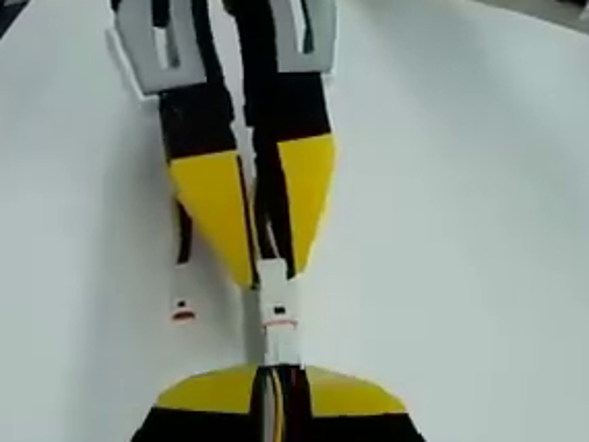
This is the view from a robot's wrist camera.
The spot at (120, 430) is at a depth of 152 mm.
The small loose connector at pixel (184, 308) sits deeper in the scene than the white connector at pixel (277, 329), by 51 mm.
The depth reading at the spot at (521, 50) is 448 mm.
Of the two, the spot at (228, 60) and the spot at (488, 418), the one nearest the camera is the spot at (488, 418).
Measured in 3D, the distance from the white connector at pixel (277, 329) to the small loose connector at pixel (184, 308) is 67 mm.
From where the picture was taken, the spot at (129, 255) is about 202 mm away.
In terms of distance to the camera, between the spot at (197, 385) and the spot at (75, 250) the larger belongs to the spot at (75, 250).
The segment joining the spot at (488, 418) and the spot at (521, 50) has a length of 441 mm.
